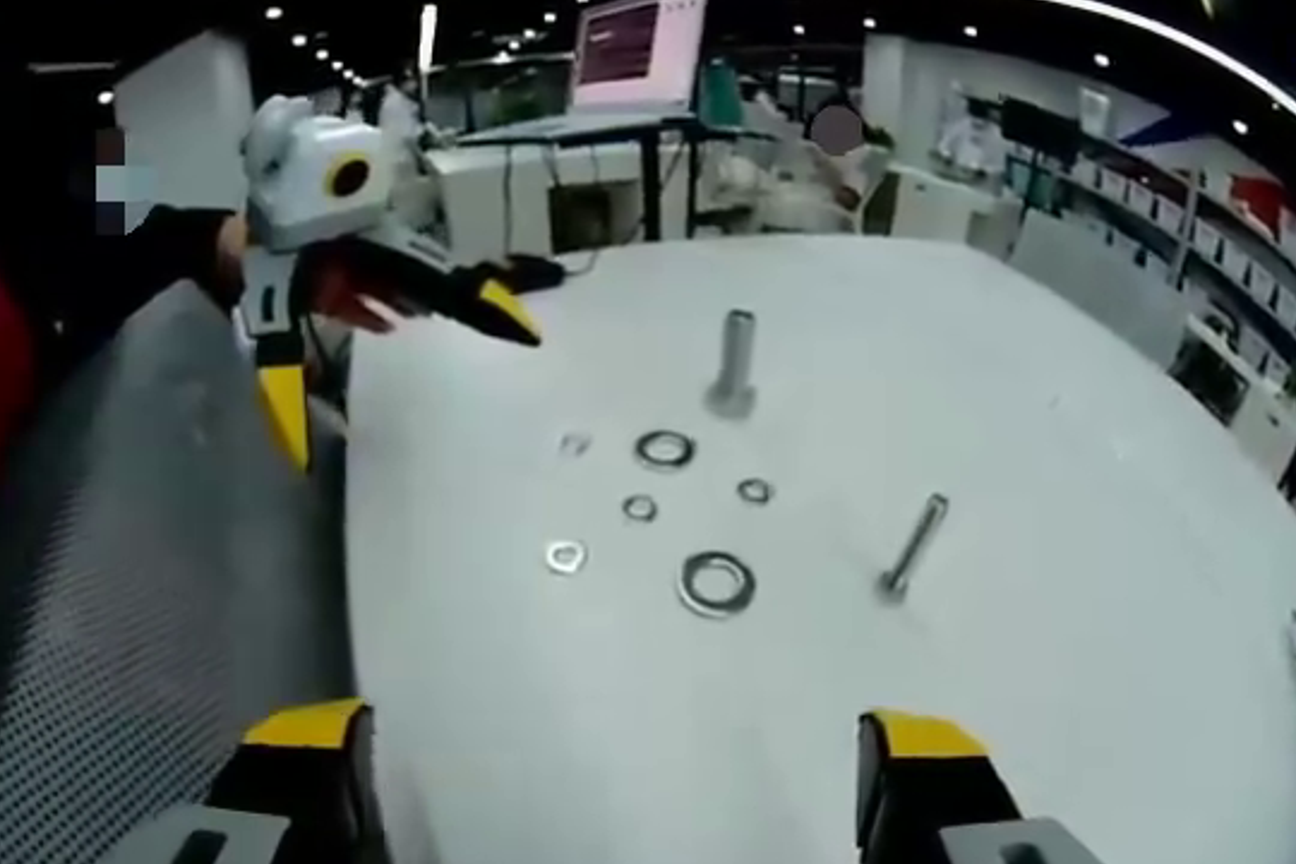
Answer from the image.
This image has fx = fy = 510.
Question: Quick check: width of the small washer at 706,562?
[1] 0.9 inches [2] 1.4 inches
Answer: 2

Question: Need depth of the small washer at 706,562 from the camera.
[1] 4.8 inches [2] 9.2 inches [3] 1.3 inches [4] 2.5 inches
Answer: 2

